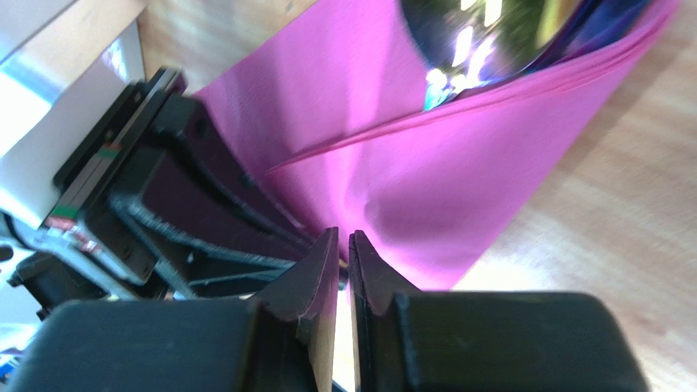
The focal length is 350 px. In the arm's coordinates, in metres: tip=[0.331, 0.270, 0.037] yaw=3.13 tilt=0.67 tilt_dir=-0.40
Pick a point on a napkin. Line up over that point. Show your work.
Napkin: pixel (425, 188)
Going straight down, the gripper lands at: (363, 215)
Offset right in the picture ~ 0.027 m
Offset up in the picture ~ 0.025 m
Picture right, in the arm's axes = (cos(yaw), sin(yaw)) = (cos(3.13), sin(3.13)) = (-1.000, 0.012)
Picture up, in the arm's axes = (-sin(yaw), cos(yaw)) = (-0.012, -1.000)
Move = offset right * picture right + offset up * picture up = 0.027 * (-1.000, 0.012) + 0.025 * (-0.012, -1.000) = (-0.027, -0.025) m
Target = tip + move = (0.331, 0.270) + (-0.027, -0.025) = (0.304, 0.245) m
Distance to move = sqrt((-0.027)**2 + (-0.025)**2) = 0.037 m
Lined up to begin with (within 0.02 m)? 0.037 >= 0.02, so no
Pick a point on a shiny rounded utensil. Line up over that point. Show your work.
Shiny rounded utensil: pixel (491, 41)
Going straight down, the gripper lands at: (363, 215)
Offset right in the picture ~ 0.039 m
Offset up in the picture ~ 0.079 m
Picture right, in the arm's axes = (cos(yaw), sin(yaw)) = (cos(3.13), sin(3.13)) = (-1.000, 0.012)
Picture up, in the arm's axes = (-sin(yaw), cos(yaw)) = (-0.012, -1.000)
Move = offset right * picture right + offset up * picture up = 0.039 * (-1.000, 0.012) + 0.079 * (-0.012, -1.000) = (-0.040, -0.079) m
Target = tip + move = (0.331, 0.270) + (-0.040, -0.079) = (0.291, 0.191) m
Distance to move = sqrt((-0.040)**2 + (-0.079)**2) = 0.089 m
Lined up to begin with (within 0.02 m)? 0.089 >= 0.02, so no
